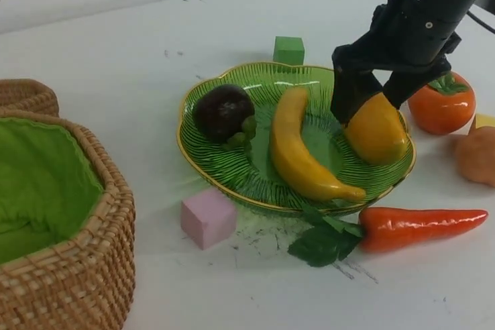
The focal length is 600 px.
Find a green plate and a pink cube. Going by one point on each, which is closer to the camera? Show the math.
Green plate: pixel (237, 170), depth ~ 59.7 cm
Pink cube: pixel (210, 213), depth ~ 51.4 cm
Comparison: 51.4 < 59.7
Answer: pink cube
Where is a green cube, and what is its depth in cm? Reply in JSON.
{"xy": [287, 44], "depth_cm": 74.4}
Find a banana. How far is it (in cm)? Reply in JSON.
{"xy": [308, 176], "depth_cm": 56.8}
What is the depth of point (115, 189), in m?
0.400
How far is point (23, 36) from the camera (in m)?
0.738
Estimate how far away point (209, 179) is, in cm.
54.7
